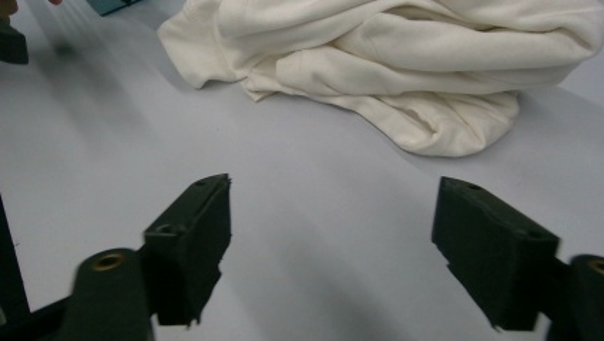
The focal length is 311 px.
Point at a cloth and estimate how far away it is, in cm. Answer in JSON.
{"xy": [398, 64], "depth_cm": 16.3}
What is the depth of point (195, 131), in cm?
21.1
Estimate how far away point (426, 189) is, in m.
0.167
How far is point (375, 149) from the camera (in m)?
0.186
